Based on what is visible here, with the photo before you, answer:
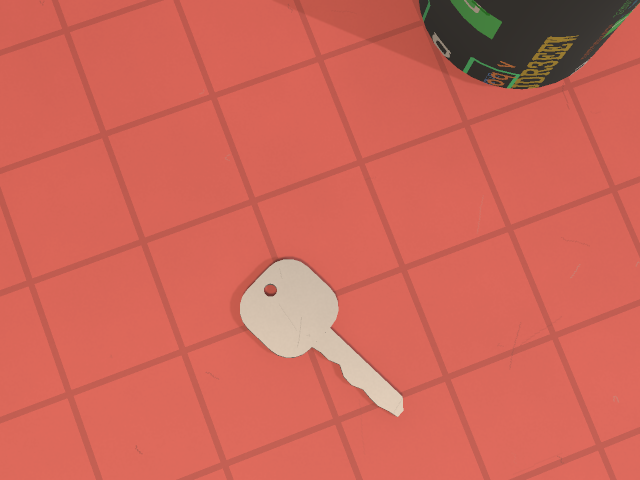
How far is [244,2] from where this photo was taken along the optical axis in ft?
1.226

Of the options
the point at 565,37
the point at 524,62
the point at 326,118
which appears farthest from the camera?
the point at 326,118

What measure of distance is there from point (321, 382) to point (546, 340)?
7.1 centimetres

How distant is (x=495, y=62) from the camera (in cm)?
34.8

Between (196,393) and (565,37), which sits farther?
(196,393)

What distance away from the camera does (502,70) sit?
1.157 ft

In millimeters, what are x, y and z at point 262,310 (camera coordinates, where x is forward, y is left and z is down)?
(354, 17, 21)

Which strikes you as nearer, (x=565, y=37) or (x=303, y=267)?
(x=565, y=37)

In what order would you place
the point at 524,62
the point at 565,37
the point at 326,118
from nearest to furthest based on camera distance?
the point at 565,37 < the point at 524,62 < the point at 326,118

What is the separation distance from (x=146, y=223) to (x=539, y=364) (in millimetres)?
129

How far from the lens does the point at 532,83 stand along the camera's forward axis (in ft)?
1.189

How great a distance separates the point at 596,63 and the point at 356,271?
10.4cm

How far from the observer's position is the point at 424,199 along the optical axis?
0.366 metres

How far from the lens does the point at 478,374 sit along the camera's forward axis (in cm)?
35.7

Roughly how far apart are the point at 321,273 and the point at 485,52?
8.3 centimetres

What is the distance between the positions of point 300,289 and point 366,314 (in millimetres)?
22

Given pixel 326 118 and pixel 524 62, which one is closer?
pixel 524 62

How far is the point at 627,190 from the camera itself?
0.370 metres

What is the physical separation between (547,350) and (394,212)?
6.4 cm

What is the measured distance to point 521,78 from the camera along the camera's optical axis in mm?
357

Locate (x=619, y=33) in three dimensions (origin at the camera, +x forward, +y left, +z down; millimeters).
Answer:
(379, -97, -67)

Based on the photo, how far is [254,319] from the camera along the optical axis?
1.160 ft

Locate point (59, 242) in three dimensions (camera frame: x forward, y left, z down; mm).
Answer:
(357, 80, 1)
